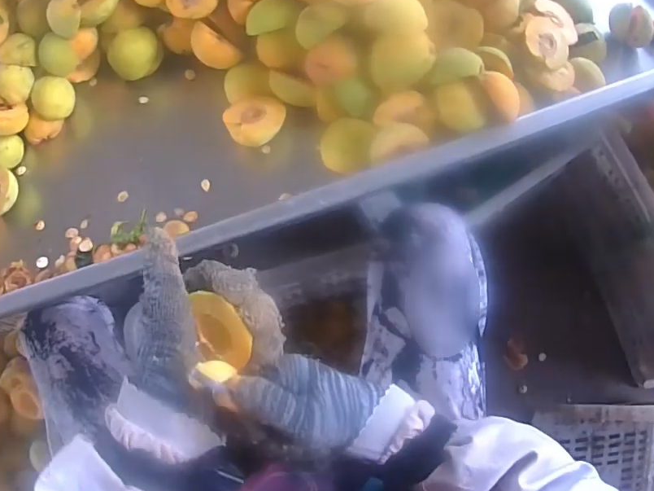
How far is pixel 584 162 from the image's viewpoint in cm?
76.2

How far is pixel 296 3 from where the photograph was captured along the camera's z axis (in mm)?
483

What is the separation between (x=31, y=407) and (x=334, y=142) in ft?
1.881

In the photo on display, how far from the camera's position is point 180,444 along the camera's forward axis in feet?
0.998

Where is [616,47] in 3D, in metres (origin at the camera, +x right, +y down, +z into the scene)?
(0.390, -0.246, 0.543)

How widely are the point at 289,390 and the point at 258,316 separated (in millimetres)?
54

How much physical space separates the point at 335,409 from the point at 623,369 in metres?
0.772

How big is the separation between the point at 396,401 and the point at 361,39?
1.094 feet

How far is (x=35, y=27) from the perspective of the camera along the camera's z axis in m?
0.476

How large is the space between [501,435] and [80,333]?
1.459ft

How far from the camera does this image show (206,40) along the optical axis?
496 millimetres

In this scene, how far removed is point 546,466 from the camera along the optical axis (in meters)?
0.311

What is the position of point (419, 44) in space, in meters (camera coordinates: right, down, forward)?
(0.093, -0.192, 0.454)

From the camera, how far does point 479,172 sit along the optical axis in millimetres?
596

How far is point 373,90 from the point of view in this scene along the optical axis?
48.2 centimetres

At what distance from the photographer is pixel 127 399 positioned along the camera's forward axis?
1.000 ft

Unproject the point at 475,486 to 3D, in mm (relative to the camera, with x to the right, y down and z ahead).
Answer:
(107, 170, 312)
